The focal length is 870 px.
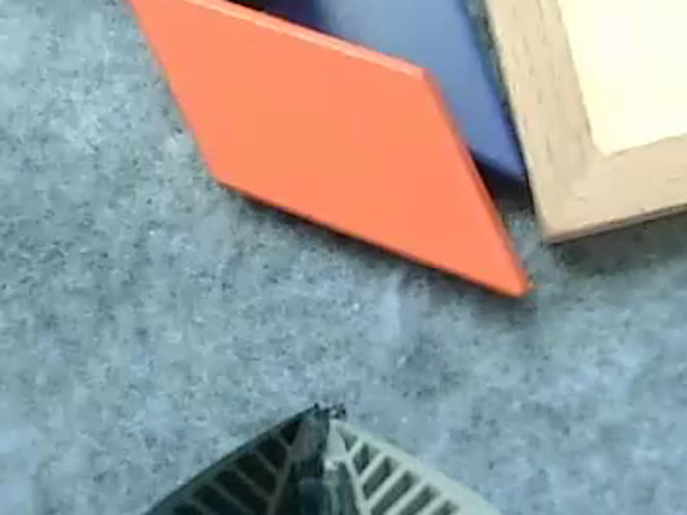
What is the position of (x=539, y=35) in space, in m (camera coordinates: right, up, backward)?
(0.027, 0.031, -0.121)

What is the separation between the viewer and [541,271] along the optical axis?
0.125 metres

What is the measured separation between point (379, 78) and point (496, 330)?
1.57 inches

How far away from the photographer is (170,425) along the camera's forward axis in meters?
0.133

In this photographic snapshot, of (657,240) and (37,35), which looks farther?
(37,35)

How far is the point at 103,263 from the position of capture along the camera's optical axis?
0.138 m

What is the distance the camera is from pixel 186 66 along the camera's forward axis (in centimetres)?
12.4

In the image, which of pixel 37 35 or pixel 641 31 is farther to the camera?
pixel 37 35

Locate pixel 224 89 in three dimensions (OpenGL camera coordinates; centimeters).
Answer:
(-1.6, 2.3, -12.2)

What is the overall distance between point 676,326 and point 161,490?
8.0 cm

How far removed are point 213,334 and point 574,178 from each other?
2.29 inches

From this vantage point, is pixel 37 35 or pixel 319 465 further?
pixel 37 35

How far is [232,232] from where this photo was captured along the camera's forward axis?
0.135 meters

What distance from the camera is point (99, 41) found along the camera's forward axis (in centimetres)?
14.3

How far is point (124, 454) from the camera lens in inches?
5.29

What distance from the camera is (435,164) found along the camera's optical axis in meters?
0.114

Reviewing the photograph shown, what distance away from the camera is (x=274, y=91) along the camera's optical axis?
0.389ft

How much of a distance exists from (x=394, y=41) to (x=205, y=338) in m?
0.052

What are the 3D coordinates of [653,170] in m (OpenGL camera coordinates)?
(0.042, 0.012, -0.117)

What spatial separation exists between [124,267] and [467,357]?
2.17 inches

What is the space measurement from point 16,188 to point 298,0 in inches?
2.15
